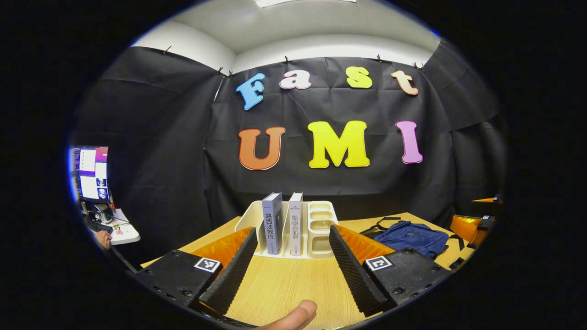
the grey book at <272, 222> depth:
419 mm
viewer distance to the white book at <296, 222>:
417 mm
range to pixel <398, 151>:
659 mm
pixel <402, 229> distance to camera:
391 mm
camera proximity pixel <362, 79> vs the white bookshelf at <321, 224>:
the white bookshelf at <321, 224>
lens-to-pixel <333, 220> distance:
448 mm
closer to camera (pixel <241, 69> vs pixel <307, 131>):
pixel <307, 131>
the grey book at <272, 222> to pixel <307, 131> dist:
604 mm
